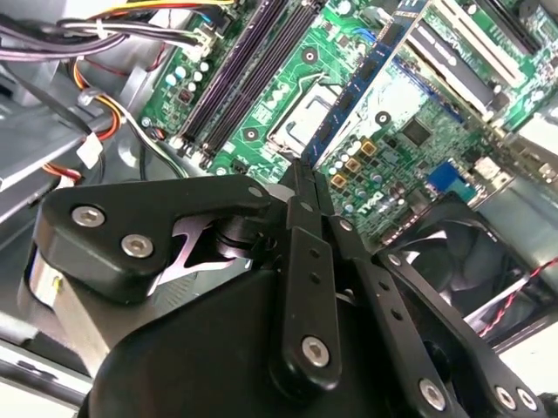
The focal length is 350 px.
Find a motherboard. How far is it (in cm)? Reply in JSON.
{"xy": [404, 97], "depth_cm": 26.4}
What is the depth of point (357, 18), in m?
0.237
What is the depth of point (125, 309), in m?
0.072
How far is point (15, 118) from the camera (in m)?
0.197
